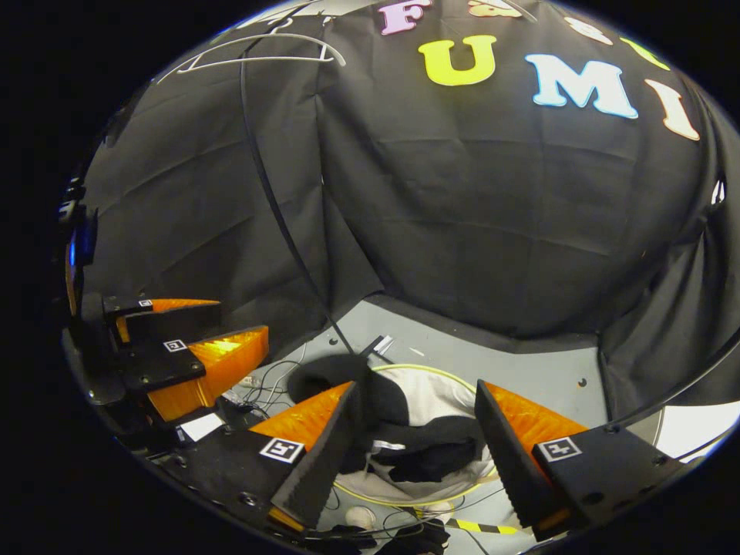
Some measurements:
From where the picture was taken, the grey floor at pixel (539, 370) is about 76 centimeters away.
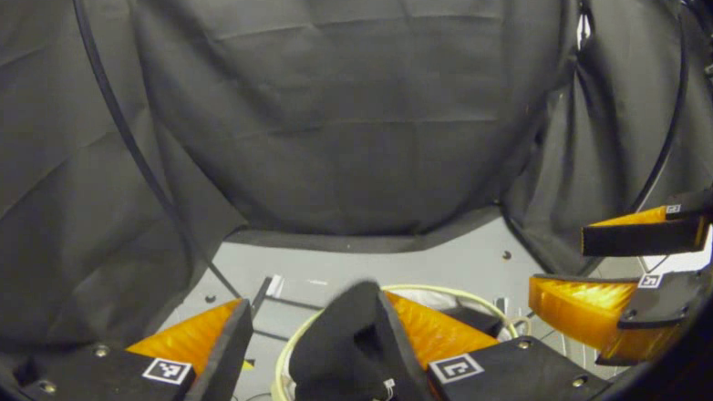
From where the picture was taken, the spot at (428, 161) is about 74 centimeters away.
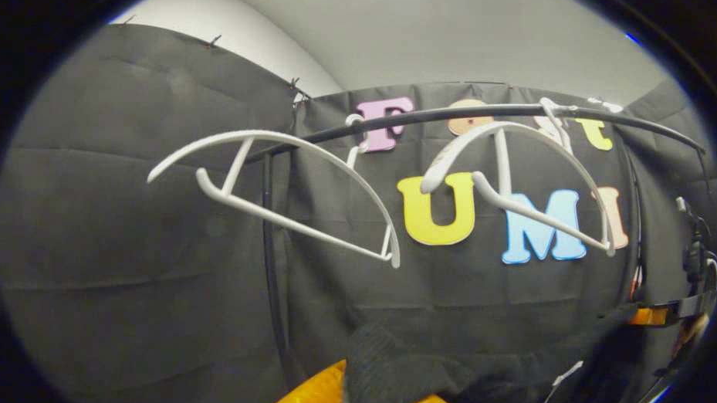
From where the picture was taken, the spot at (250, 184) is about 93 centimeters away.
